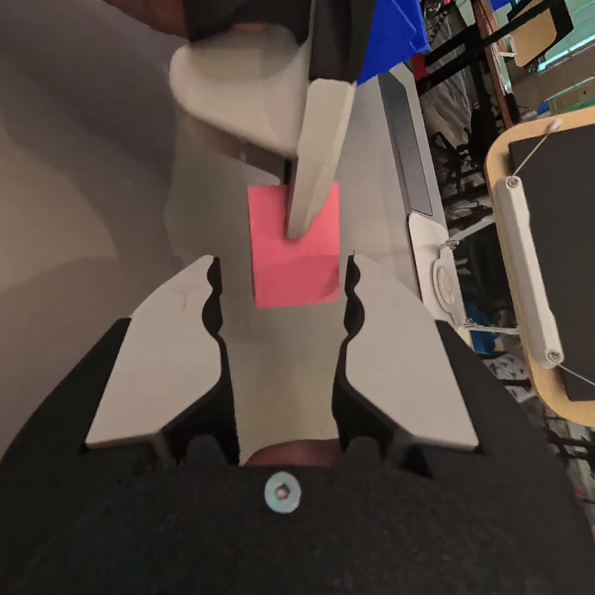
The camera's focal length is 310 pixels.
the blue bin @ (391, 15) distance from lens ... 26.7 cm
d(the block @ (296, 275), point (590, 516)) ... 581.3 cm
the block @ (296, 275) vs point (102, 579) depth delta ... 9.1 cm
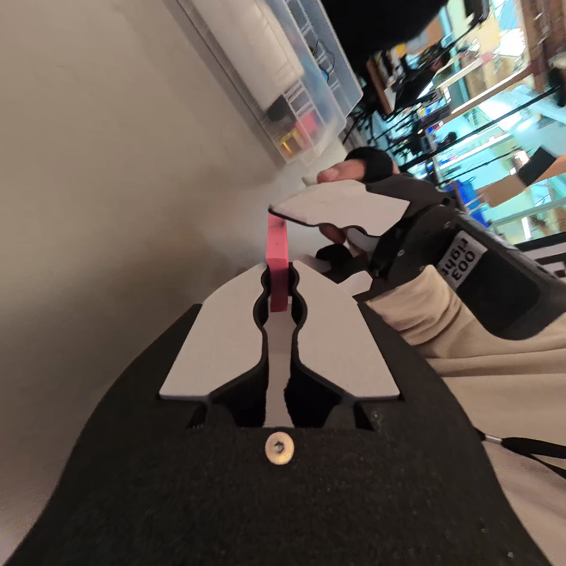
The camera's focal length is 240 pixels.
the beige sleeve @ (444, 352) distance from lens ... 41.8 cm
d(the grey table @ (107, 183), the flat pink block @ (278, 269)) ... 14.4 cm
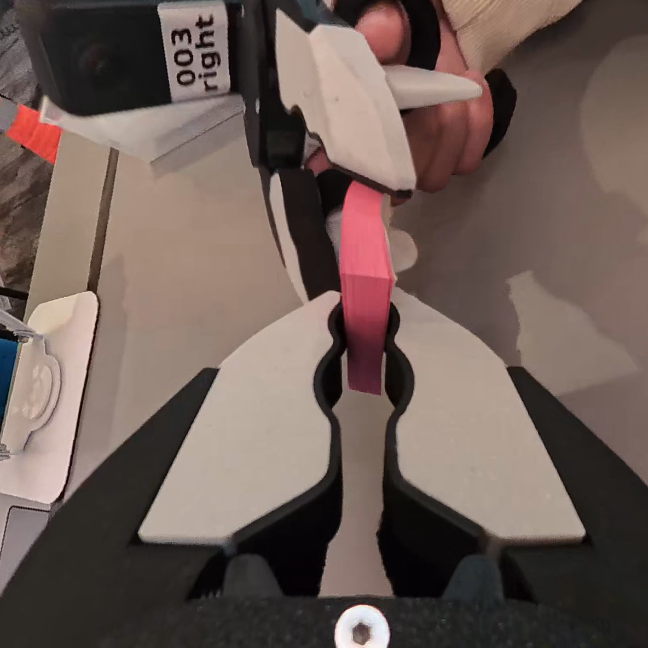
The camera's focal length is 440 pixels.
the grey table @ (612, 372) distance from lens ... 19.7 cm
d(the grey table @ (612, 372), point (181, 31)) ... 24.5 cm
